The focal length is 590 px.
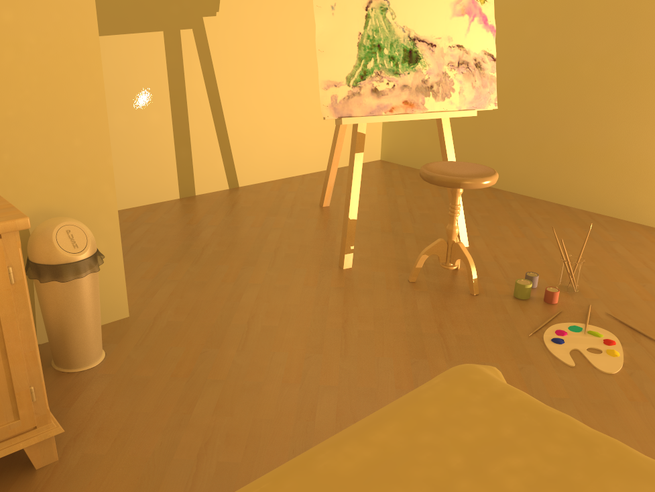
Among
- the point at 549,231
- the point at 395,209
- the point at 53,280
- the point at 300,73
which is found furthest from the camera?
the point at 300,73

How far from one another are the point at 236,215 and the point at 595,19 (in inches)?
99.8

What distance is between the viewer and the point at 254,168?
4414 millimetres

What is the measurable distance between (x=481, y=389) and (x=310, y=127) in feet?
11.9

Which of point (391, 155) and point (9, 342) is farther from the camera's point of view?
point (391, 155)

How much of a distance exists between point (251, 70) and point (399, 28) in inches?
62.0

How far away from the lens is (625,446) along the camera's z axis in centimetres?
114

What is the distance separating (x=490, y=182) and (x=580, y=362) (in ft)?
2.70

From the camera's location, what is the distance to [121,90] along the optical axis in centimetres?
358

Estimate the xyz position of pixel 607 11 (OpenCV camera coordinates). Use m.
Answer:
(1.70, -1.42, 3.63)

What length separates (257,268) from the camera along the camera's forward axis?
296 centimetres

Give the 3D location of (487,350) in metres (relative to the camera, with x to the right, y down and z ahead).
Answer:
(0.61, 0.40, 2.28)

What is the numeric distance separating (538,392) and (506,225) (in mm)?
1818

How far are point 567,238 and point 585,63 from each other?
46.6 inches

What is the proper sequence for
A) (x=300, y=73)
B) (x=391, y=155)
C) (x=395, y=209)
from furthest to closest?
1. (x=391, y=155)
2. (x=300, y=73)
3. (x=395, y=209)

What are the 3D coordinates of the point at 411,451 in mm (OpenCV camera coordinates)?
(157, 382, 1109)

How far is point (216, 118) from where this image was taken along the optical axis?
4.08 metres

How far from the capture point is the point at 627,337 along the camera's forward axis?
240 cm

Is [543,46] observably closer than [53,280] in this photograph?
No

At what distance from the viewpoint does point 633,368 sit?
2.19 metres

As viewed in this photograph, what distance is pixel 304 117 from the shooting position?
4594 mm

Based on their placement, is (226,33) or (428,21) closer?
(428,21)

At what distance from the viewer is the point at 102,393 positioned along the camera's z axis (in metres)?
1.96
